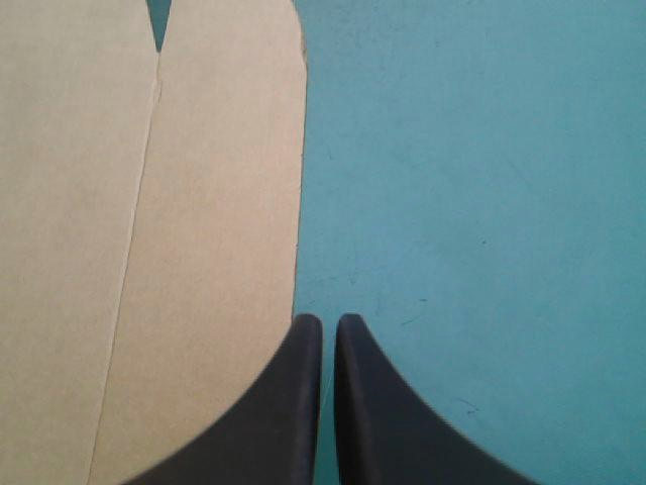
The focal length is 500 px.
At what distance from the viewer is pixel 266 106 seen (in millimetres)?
327

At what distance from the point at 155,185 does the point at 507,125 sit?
22.7cm

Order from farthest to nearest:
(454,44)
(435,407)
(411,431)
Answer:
(454,44) > (435,407) > (411,431)

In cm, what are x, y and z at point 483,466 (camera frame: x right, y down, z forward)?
(2.0, 3.1, 6.3)

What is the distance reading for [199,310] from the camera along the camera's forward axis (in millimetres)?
286

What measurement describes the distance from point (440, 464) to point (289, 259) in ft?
0.77

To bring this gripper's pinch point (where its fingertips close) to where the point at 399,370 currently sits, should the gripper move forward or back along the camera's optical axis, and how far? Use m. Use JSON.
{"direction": "forward", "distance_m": 0.157}

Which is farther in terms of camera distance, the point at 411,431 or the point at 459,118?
the point at 459,118

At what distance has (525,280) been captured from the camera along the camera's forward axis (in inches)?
11.69

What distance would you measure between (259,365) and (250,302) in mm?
35

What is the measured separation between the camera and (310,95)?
33.1cm

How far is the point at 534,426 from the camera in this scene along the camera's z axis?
0.27 metres

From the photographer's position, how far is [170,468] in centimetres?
6.1

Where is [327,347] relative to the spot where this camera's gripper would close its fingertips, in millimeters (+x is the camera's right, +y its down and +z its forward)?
(2, 40, 160)

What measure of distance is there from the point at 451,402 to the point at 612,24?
0.28 meters

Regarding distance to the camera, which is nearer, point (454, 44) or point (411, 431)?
point (411, 431)

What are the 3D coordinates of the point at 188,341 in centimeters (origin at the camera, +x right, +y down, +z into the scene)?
(-7.5, 6.8, 28.0)

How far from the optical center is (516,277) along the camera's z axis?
11.71 inches

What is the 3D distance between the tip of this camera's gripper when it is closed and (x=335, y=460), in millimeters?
170

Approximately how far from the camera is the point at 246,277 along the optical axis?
293 millimetres

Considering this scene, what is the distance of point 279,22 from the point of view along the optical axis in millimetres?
347

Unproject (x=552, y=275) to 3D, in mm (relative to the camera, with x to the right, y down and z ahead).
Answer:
(137, 33, 298)

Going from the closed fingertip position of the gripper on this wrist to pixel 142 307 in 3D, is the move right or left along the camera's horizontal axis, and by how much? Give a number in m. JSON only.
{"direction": "left", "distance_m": 0.103}

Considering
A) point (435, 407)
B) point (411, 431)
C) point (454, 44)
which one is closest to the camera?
point (411, 431)

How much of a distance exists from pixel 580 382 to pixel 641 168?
5.58 inches

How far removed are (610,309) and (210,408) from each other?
234 mm

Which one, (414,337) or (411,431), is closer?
(411,431)
